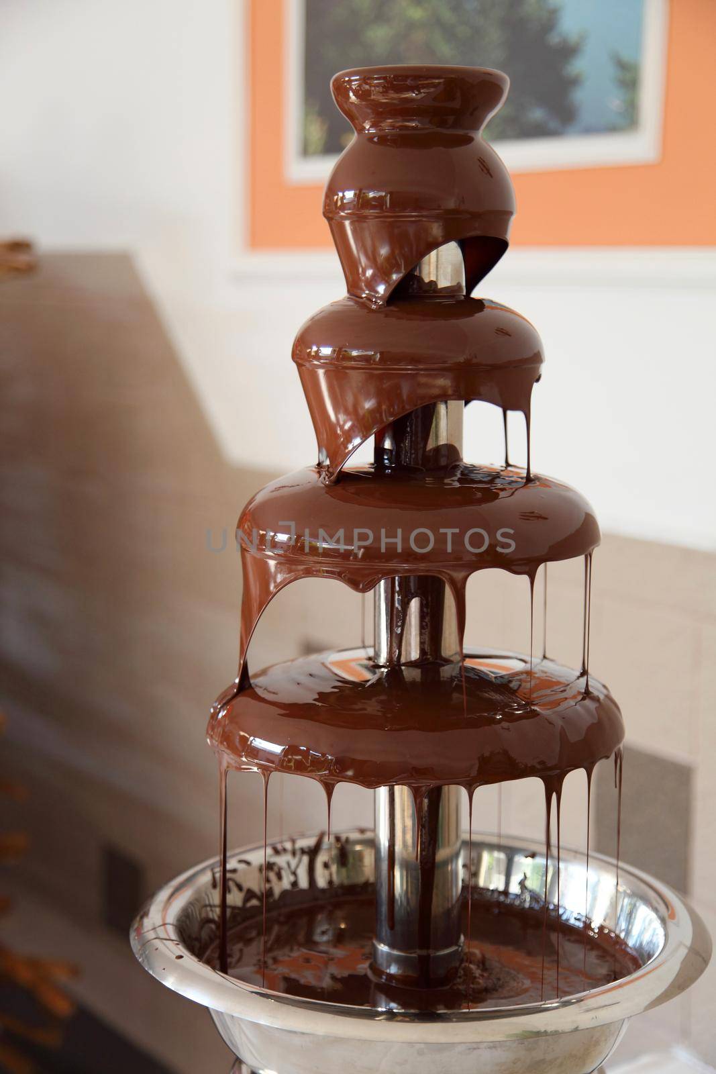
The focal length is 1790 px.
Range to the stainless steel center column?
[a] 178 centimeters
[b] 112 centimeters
[b]
